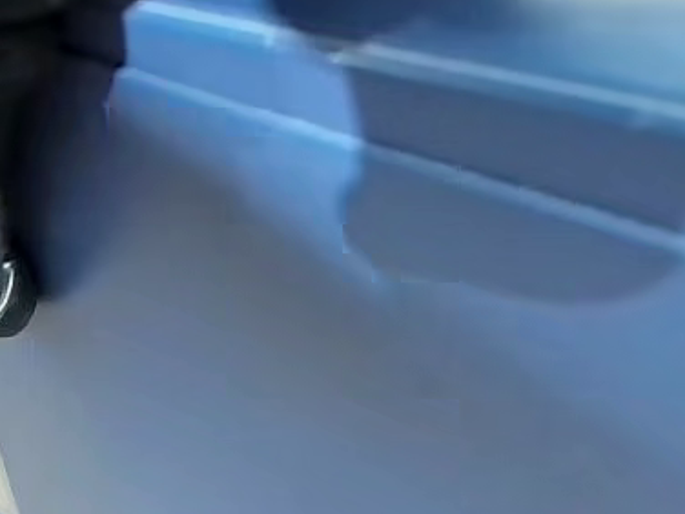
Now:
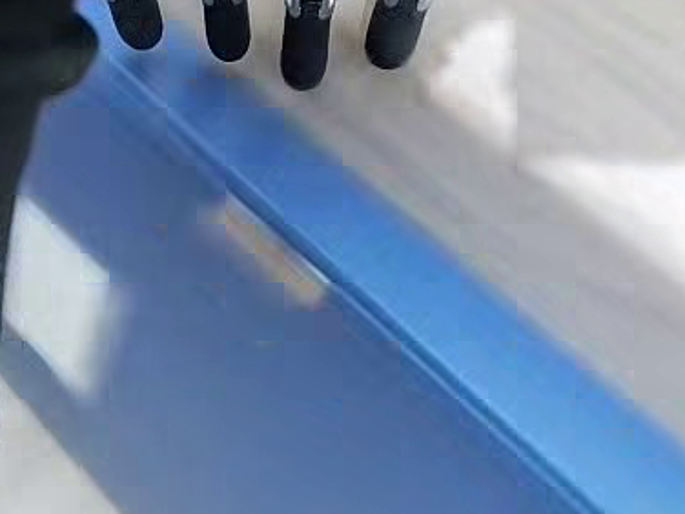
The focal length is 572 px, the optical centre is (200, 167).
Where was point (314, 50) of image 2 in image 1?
moved
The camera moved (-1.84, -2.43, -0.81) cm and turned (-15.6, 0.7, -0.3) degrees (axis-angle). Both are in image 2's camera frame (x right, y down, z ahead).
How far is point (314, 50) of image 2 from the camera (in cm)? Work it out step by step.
In image 1: it moved, so can't triangulate
Depth by eye: about 16.5 cm
